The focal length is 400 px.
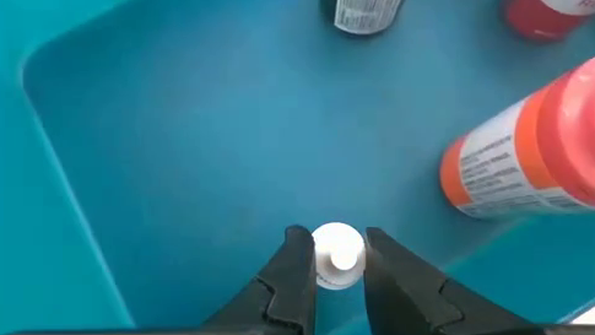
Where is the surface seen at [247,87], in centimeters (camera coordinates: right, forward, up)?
(-2.1, 16.9, 3.4)

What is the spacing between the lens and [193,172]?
163 millimetres

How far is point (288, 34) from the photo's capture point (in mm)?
173

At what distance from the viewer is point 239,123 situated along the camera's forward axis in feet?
0.546

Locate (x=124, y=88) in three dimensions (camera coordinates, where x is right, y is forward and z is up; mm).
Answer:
(-74, 170, 33)

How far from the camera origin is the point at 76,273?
14.2 cm

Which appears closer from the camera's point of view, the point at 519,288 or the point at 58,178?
the point at 519,288

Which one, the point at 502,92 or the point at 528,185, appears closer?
the point at 528,185

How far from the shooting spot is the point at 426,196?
158 millimetres

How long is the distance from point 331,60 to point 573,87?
0.327 feet

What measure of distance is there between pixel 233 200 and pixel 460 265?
9.2 cm

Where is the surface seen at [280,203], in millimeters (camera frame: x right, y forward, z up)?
(-7, 160, -14)

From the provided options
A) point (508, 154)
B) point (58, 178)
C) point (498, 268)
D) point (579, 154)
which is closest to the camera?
point (579, 154)

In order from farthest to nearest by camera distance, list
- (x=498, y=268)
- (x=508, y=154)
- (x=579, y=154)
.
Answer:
1. (x=498, y=268)
2. (x=508, y=154)
3. (x=579, y=154)

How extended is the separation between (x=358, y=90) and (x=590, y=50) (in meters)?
0.100

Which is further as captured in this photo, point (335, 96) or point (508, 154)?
point (335, 96)

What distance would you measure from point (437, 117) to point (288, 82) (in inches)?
2.48

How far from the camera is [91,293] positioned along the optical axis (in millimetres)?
142

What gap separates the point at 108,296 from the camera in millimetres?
150

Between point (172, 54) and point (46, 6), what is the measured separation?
53mm

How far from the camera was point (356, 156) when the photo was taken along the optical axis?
0.532 ft

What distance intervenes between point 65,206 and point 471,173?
0.150 m

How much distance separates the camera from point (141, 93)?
170 millimetres
